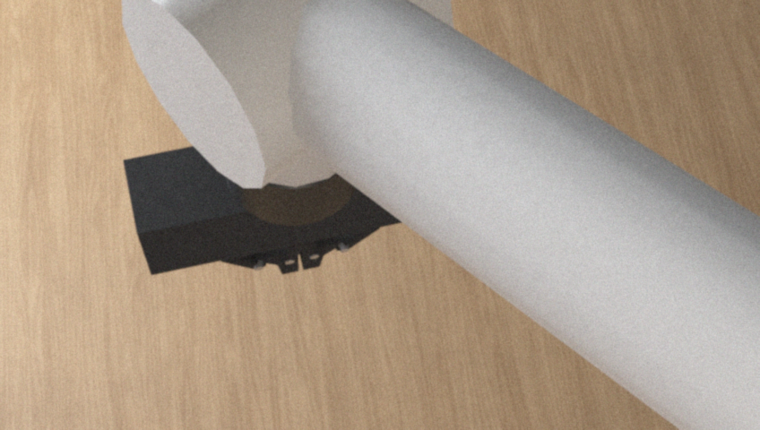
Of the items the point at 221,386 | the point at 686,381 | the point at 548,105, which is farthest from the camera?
the point at 221,386

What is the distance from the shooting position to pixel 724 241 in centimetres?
34.7

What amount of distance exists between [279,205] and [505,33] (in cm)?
71.5

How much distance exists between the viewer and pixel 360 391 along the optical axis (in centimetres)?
103.9

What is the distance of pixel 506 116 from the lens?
1.265ft

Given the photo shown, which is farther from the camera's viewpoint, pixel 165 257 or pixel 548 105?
pixel 165 257

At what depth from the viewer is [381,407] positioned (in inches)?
40.65

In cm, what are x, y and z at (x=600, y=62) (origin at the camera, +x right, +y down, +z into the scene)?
(19.7, -13.7, 120.4)

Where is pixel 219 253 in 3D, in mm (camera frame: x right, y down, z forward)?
(-72, 18, 603)

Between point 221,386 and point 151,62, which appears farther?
point 221,386

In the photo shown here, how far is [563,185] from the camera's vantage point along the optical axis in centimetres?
36.8

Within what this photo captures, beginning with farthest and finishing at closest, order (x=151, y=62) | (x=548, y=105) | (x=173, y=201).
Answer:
(x=173, y=201), (x=151, y=62), (x=548, y=105)

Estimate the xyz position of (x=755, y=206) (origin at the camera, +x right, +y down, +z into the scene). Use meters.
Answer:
(0.316, -0.007, 1.129)

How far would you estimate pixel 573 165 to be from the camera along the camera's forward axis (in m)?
0.371

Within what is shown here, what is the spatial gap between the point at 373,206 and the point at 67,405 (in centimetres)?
51.8

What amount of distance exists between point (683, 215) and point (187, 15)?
16.7 centimetres

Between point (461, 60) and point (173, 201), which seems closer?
point (461, 60)

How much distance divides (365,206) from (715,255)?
0.264 meters

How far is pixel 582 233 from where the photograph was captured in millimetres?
361

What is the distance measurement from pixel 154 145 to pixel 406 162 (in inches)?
30.84

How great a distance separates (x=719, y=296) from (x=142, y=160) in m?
0.301

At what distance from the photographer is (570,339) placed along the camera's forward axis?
0.375 meters

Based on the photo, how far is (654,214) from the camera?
0.356 m
